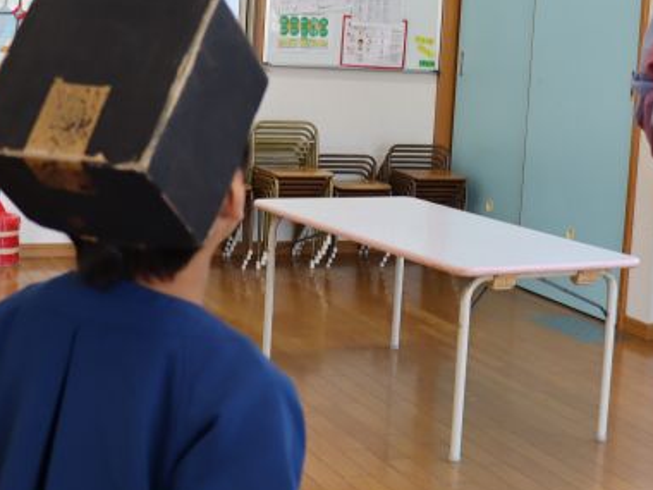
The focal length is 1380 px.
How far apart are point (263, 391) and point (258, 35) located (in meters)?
5.67

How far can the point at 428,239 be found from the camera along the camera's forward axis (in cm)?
410

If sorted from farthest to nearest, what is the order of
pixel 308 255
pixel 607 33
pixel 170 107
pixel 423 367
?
pixel 308 255
pixel 607 33
pixel 423 367
pixel 170 107

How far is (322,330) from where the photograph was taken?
5.18 m

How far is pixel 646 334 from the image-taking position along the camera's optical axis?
213 inches

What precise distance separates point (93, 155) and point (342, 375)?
369 cm

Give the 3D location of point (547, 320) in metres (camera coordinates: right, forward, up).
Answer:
(0.91, 5.67, -0.31)

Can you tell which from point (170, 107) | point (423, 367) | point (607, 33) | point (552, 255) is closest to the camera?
point (170, 107)

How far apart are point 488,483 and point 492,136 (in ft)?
10.6

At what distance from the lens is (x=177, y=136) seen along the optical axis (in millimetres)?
946

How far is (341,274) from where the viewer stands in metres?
6.36

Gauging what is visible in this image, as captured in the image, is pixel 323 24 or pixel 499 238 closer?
pixel 499 238

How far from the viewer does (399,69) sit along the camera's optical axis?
22.5 feet

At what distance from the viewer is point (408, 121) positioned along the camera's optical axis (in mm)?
6951

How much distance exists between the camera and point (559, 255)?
13.1 feet

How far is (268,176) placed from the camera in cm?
628

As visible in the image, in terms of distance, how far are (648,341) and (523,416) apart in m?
1.34

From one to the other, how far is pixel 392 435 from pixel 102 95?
10.1 feet

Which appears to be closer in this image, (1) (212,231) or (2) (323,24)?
(1) (212,231)

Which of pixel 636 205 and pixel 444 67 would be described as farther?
pixel 444 67

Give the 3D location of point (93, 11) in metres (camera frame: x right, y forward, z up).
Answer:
(-0.17, 1.02, 0.17)

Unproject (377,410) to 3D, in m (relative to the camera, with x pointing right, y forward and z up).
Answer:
(0.15, 4.21, -0.50)

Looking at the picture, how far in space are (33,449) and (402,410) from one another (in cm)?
322
